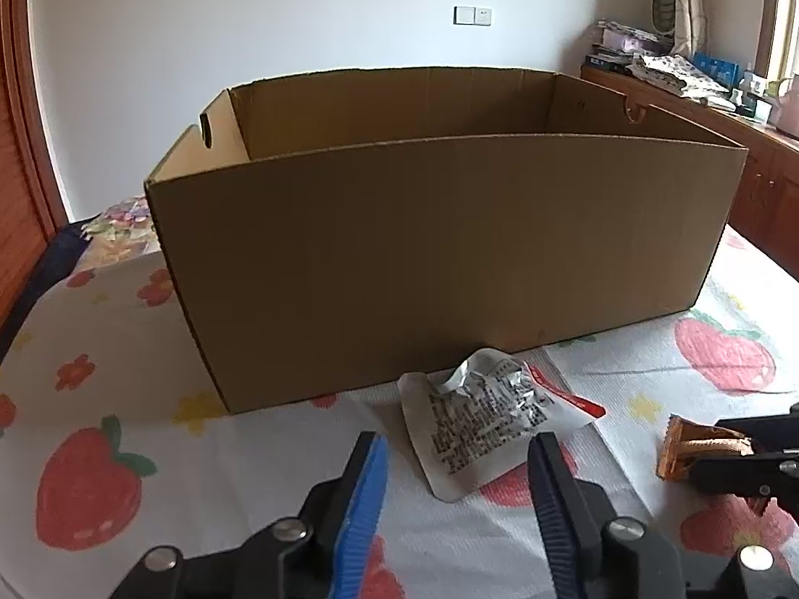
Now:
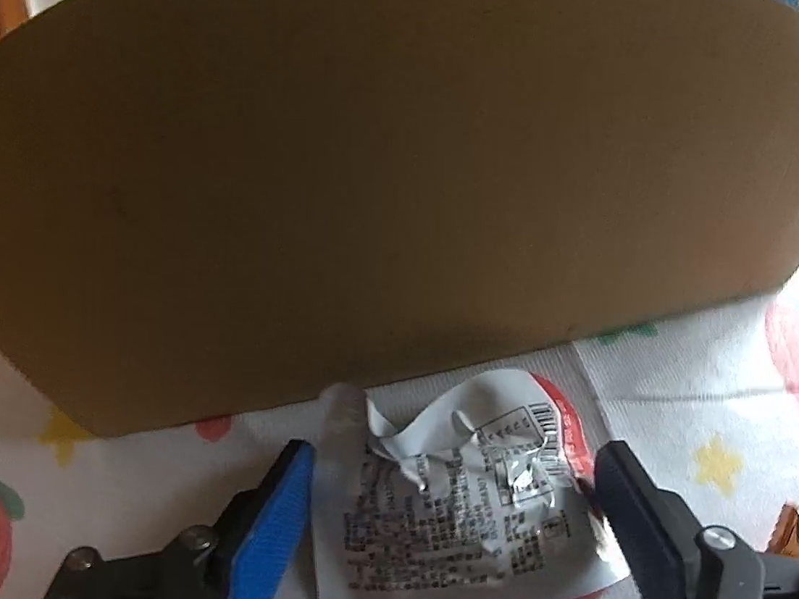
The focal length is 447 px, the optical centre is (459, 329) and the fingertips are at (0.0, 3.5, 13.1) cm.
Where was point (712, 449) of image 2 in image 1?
[638, 398]
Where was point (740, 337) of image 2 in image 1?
[656, 339]
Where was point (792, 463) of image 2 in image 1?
[700, 405]
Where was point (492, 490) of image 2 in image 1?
[504, 390]
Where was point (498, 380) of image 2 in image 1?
[494, 354]
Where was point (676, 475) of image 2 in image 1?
[615, 412]
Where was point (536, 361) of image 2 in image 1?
[519, 356]
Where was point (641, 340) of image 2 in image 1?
[586, 344]
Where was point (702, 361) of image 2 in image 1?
[627, 353]
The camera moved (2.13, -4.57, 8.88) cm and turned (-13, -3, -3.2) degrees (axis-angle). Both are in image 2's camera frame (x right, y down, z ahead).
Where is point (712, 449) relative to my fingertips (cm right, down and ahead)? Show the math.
Same point in image 1: (638, 398)
Lens distortion: significant, but it mostly cancels in the depth
With the camera's turn undone = (638, 398) rotated by (13, 3, 3.2) degrees = (662, 307)
Disparity in y = 307 - 449 = -142 px
Pixels from centre = 307 - 329 = -22 px
Depth = (focal length * move down - pixels from centre * move ahead) / disparity = (447 * (-4.57) - (-22) * 8.88) / (-142) = (-2042.79 - (-195.36)) / (-142) = -1847.43 / (-142) = 13.0 cm
Right of the camera: about 8.6 cm
Down from the camera: about 4.1 cm
Offset = (right, down, depth) - fingertips = (8.6, 4.1, 13.0) - (0.0, 3.5, 13.1) = (8.6, 0.6, -0.1) cm
Would the fingertips close on that exact spot? no
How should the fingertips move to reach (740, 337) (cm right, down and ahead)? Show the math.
Same point in image 1: (656, 339)
Lens distortion: significant, but it mostly cancels in the depth
With the camera's turn undone = (656, 339) rotated by (13, 3, 3.2) degrees = (691, 248)
Disparity in y = 248 - 337 = -89 px
Pixels from centre = 248 - 329 = -81 px
Depth = (focal length * move down - pixels from centre * move ahead) / disparity = (447 * (-4.57) - (-81) * 8.88) / (-89) = (-2042.79 - (-719.28)) / (-89) = -1323.51 / (-89) = 14.9 cm
Right of the camera: about 11.0 cm
Down from the camera: about 0.3 cm
Offset = (right, down, depth) - fingertips = (11.0, 0.3, 14.9) - (0.0, 3.5, 13.1) = (11.0, -3.2, 1.8) cm
Would the fingertips close on that exact spot? no
